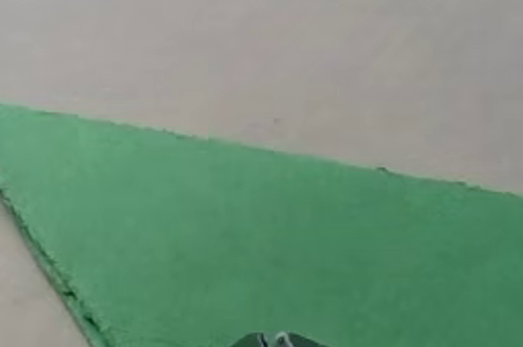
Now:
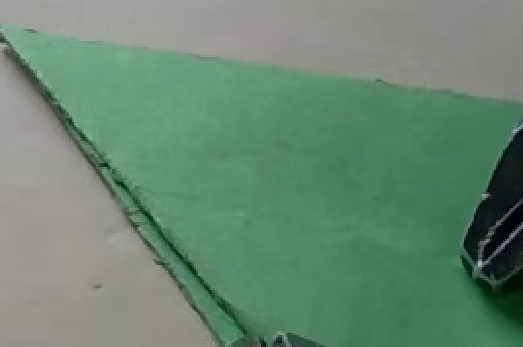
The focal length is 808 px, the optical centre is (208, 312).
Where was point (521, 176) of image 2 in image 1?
moved
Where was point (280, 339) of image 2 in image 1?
on the gripper
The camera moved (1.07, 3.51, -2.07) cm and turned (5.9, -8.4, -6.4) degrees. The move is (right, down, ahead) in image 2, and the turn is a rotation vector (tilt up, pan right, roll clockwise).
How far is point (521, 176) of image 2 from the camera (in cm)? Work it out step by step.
In image 1: it moved, so can't triangulate
Estimated depth ≈ 10.8 cm
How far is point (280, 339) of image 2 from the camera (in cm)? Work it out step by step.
In image 1: it moves with the camera, so can't triangulate
Estimated depth ≈ 9.3 cm
